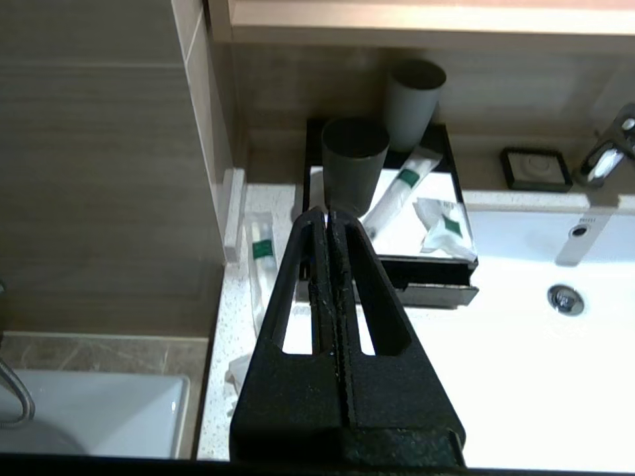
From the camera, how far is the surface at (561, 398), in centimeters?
About 63.5 centimeters from the camera.

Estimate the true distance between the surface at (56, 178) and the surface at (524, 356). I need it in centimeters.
Looks like 68.7 centimeters.

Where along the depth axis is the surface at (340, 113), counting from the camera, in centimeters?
That's 66.9 centimeters.

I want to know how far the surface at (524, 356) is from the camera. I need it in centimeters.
About 67.6 centimeters from the camera.

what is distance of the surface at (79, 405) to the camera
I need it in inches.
I'd say 26.6 inches.

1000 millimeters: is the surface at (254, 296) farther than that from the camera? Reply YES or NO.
NO

